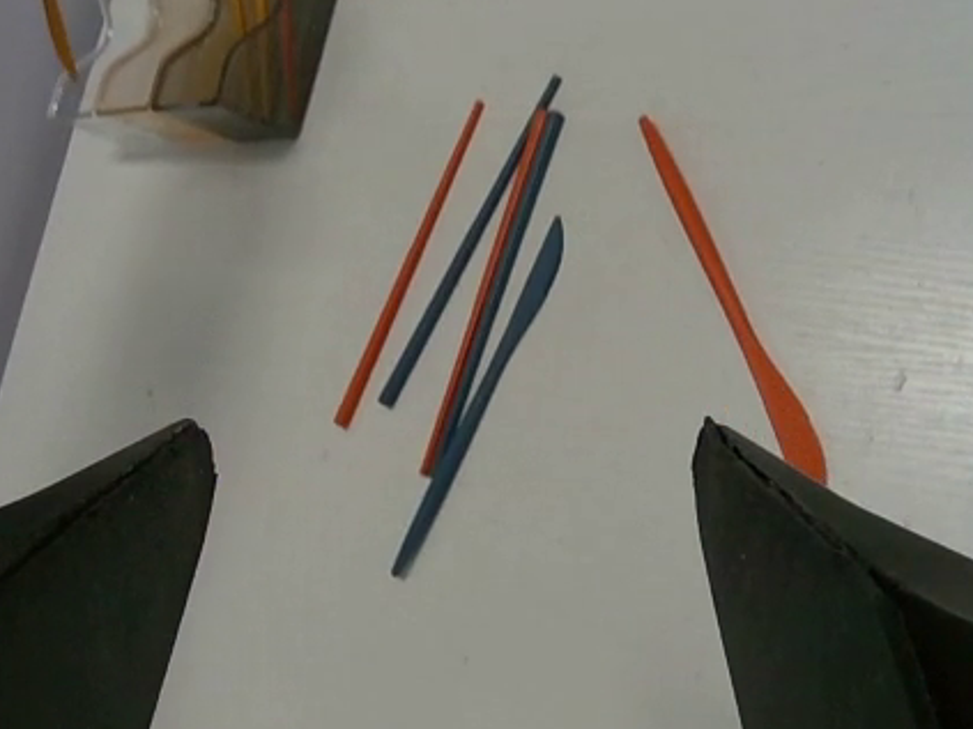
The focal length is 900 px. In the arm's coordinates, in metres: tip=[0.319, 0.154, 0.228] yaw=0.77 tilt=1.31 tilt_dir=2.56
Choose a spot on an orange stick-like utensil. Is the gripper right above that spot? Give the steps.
Orange stick-like utensil: at (794, 428)
Going straight down, the gripper lands at: (867, 560)
Offset right in the picture ≈ -0.019 m
Offset up in the picture ≈ 0.049 m
Picture right, in the arm's axes = (cos(yaw), sin(yaw)) = (cos(0.77), sin(0.77)) = (0.718, 0.696)
Picture up, in the arm's axes = (-sin(yaw), cos(yaw)) = (-0.696, 0.718)
Move = offset right × picture right + offset up × picture up = -0.019 × (0.718, 0.696) + 0.049 × (-0.696, 0.718) = (-0.048, 0.022) m
Target = tip + move = (0.319, 0.154) + (-0.048, 0.022) = (0.271, 0.176) m
Distance to move = √((-0.048)² + 0.022²) = 0.053 m
Lined up (within 0.02 m)? 0.053 ≥ 0.02, so no
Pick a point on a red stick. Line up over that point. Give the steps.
Red stick: at (451, 169)
Going straight down, the gripper lands at: (867, 560)
Offset right in the picture ≈ -0.182 m
Offset up in the picture ≈ 0.214 m
Picture right, in the arm's axes = (cos(yaw), sin(yaw)) = (cos(0.77), sin(0.77)) = (0.718, 0.696)
Picture up, in the arm's axes = (-sin(yaw), cos(yaw)) = (-0.696, 0.718)
Move = offset right × picture right + offset up × picture up = -0.182 × (0.718, 0.696) + 0.214 × (-0.696, 0.718) = (-0.280, 0.027) m
Target = tip + move = (0.319, 0.154) + (-0.280, 0.027) = (0.039, 0.181) m
Distance to move = √((-0.280)² + 0.027²) = 0.281 m
Already lined up (within 0.02 m)? 0.281 ≥ 0.02, so no
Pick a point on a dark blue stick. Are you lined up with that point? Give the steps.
Dark blue stick: at (401, 375)
Going straight down, the gripper lands at: (867, 560)
Offset right in the picture ≈ -0.217 m
Offset up in the picture ≈ 0.108 m
Picture right, in the arm's axes = (cos(yaw), sin(yaw)) = (cos(0.77), sin(0.77)) = (0.718, 0.696)
Picture up, in the arm's axes = (-sin(yaw), cos(yaw)) = (-0.696, 0.718)
Move = offset right × picture right + offset up × picture up = -0.217 × (0.718, 0.696) + 0.108 × (-0.696, 0.718) = (-0.231, -0.073) m
Target = tip + move = (0.319, 0.154) + (-0.231, -0.073) = (0.088, 0.081) m
Distance to move = √((-0.231)² + (-0.073)²) = 0.242 m
Lined up (within 0.02 m)? 0.242 ≥ 0.02, so no
